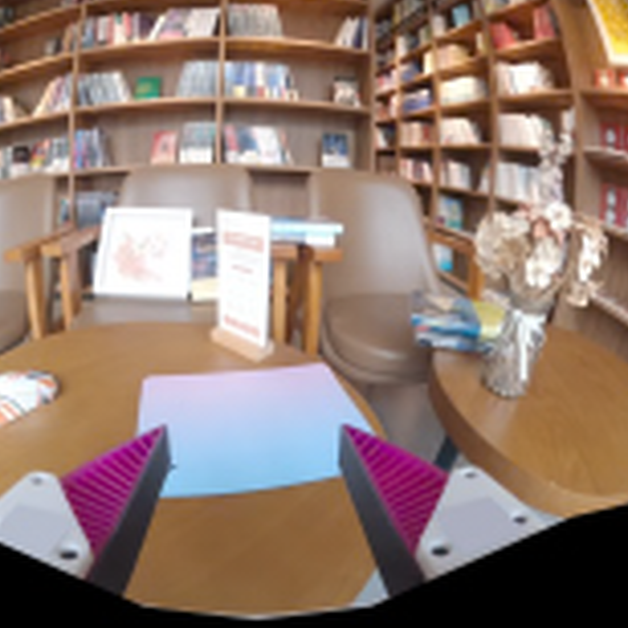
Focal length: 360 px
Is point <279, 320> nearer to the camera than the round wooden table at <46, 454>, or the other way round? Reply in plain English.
In the depth comparison of the round wooden table at <46, 454> and point <279, 320>, the closer one is the round wooden table at <46, 454>.
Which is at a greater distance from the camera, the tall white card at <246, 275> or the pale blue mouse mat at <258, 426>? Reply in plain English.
Seen from the camera, of the tall white card at <246, 275> and the pale blue mouse mat at <258, 426> the further one is the tall white card.
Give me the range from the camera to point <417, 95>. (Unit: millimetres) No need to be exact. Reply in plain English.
Looking through the camera, point <417, 95> is about 2925 millimetres away.
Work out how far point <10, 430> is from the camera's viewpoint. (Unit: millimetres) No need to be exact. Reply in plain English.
In this image, the depth of point <10, 430> is roughly 280 millimetres.
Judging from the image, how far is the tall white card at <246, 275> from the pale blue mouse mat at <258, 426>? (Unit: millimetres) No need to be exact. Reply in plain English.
Going straight from the tall white card at <246, 275> to the pale blue mouse mat at <258, 426> covers 222 millimetres.
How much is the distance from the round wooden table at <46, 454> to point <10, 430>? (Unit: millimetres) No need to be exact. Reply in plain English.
The distance of the round wooden table at <46, 454> from point <10, 430> is about 71 millimetres.
